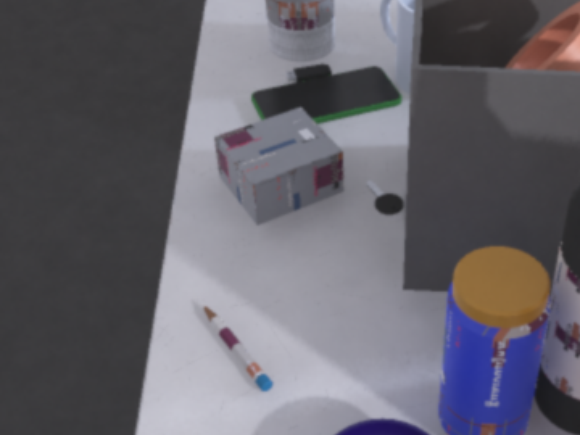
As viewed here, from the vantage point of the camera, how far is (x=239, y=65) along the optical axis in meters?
1.045

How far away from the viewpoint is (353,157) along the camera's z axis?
0.913 m

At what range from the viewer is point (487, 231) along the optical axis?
719 mm

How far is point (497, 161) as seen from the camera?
0.672 meters

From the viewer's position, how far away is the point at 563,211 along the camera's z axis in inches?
27.39

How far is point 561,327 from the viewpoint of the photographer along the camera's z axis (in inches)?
23.92

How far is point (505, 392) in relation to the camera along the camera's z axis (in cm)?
60.1

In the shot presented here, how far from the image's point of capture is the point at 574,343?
60.3cm

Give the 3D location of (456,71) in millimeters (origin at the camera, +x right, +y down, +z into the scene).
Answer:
(114, -100, 625)

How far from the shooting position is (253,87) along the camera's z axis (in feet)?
3.315
